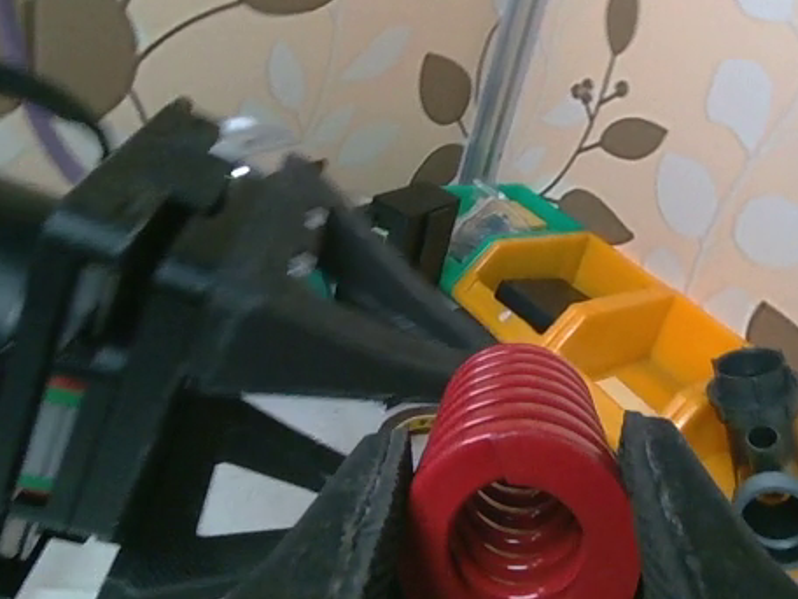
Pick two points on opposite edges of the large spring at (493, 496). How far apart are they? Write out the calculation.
Actual size ~ 2.5 cm
Opposite edges: (412, 496), (625, 496)
Apparent size = 625 - 412 = 213 px
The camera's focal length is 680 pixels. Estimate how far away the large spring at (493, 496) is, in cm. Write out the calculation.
Distance from the camera = focal length * actual size / apparent size = 680 * 2.5 / 213 = 8.0 cm
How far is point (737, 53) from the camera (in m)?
0.61
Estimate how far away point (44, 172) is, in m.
0.56
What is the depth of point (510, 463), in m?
0.08
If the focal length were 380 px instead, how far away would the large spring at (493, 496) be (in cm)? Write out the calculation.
Distance from the camera = focal length * actual size / apparent size = 380 * 2.5 / 213 = 4.5 cm
